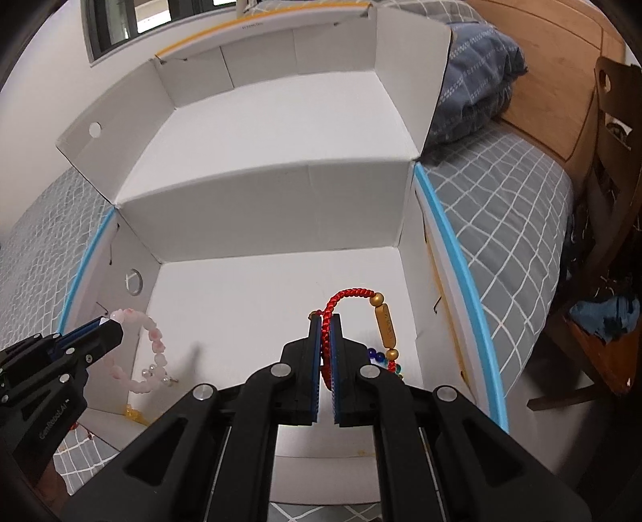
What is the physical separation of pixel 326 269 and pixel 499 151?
47.2 centimetres

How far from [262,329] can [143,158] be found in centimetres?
27.0

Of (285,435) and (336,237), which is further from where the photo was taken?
(336,237)

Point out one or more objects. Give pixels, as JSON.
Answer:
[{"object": "red cord bracelet", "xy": [353, 293]}]

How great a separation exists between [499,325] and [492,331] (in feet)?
0.046

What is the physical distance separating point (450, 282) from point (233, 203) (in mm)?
199

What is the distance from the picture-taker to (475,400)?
0.105m

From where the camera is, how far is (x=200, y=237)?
258mm

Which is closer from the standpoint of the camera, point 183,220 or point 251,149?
point 251,149

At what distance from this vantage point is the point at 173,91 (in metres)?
0.274

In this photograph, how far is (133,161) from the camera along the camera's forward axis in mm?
232

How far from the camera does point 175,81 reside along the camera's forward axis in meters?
0.259

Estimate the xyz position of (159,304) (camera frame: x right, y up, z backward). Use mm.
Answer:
(-213, -55, -257)

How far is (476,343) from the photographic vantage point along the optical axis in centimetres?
11.1

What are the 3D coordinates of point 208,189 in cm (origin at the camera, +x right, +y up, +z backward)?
(-11.3, 6.8, -20.7)

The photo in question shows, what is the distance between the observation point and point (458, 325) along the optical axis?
5.09 inches

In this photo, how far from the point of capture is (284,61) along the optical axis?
270 mm

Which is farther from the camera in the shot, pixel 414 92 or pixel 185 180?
pixel 185 180
